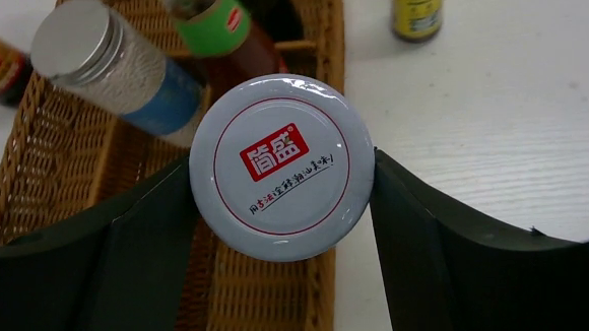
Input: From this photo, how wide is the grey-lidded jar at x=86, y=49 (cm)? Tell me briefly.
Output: 5.6 centimetres
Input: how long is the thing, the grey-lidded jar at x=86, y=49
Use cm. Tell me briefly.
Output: Looks like 12.3 centimetres.
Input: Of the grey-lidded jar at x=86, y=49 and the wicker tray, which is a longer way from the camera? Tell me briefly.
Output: The wicker tray is further.
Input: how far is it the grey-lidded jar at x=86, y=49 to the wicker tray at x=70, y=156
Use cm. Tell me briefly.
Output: Around 20.8 centimetres.
